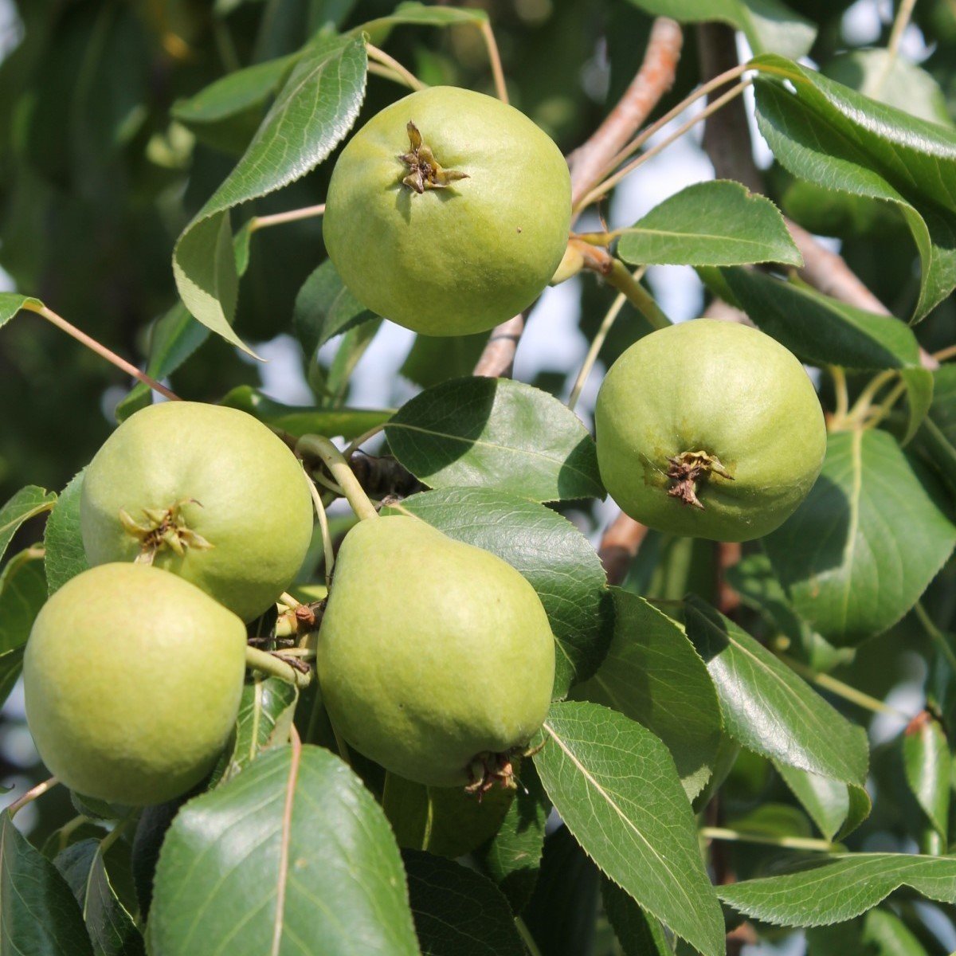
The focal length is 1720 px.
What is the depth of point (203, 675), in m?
0.380
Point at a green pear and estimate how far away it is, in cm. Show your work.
Position in the image: (433, 655)
Opposite edges: (368, 519), (492, 781)
Apparent size = sqrt((492 - 368)**2 + (781 - 519)**2) = 290 px
Actual size ~ 6.7 cm
Distance from the camera = focal length * actual size / apparent size = 1720 * 6.7 / 290 = 39.7 cm
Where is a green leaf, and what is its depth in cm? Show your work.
Position in the image: (268, 171)
Opposite edges: (187, 306), (354, 39)
Apparent size = sqrt((354 - 187)**2 + (306 - 39)**2) = 315 px
Actual size ~ 8.7 cm
Distance from the camera = focal length * actual size / apparent size = 1720 * 8.7 / 315 = 47.5 cm
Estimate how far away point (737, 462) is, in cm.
43.6
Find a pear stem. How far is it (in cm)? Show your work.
Position in the image: (324, 531)
Opposite edges: (311, 482), (331, 582)
Apparent size = sqrt((331 - 311)**2 + (582 - 482)**2) = 102 px
Actual size ~ 2.7 cm
Distance from the camera = focal length * actual size / apparent size = 1720 * 2.7 / 102 = 45.5 cm
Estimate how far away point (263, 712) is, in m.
0.432
